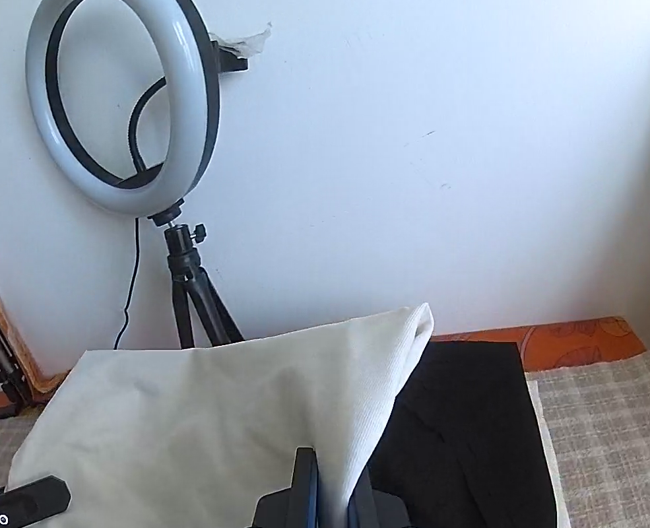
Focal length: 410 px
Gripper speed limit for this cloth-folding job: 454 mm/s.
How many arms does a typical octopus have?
A typical octopus has eight arms.
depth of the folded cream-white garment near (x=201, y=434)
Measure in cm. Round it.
16 centimetres
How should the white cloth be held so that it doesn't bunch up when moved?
Grip an edge and lift slowly.
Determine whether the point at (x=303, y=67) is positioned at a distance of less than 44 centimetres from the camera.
yes
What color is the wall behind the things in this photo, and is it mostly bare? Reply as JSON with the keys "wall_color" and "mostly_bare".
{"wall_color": "white", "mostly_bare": true}
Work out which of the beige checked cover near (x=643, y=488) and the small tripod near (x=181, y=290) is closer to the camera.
the beige checked cover
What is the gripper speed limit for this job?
454 mm/s
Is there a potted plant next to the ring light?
No, there is no potted plant next to the ring light.
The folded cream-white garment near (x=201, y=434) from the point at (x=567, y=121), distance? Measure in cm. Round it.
41 centimetres
